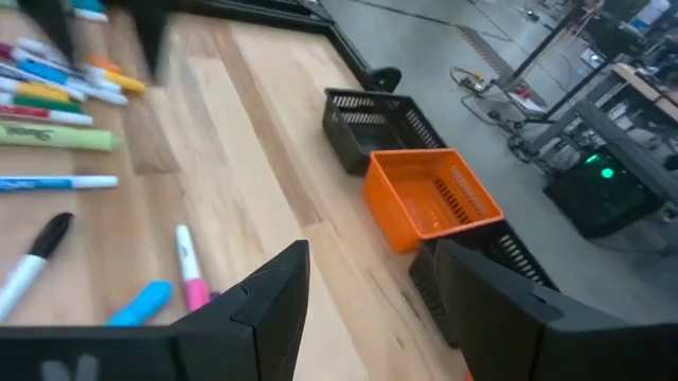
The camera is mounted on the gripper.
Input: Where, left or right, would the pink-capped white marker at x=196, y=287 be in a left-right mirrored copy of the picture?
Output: right
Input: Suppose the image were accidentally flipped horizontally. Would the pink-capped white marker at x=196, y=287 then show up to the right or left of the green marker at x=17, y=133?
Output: left
